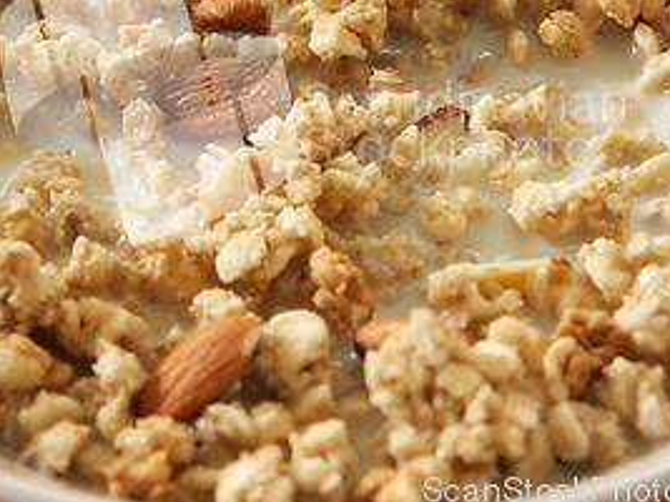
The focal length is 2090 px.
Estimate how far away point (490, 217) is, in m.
0.347
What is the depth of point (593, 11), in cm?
37.4
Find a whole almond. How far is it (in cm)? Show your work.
Position in the image: (222, 99)
Endpoints: (164, 114), (282, 81)
Size in the image = sqrt((282 - 164)^2 + (114 - 81)^2) = 123 px
Actual size: about 2.1 cm
Depth = focal length * actual size / size in the image = 2090 * 2.1 / 123 = 35.7 cm
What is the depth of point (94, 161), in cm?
35.5
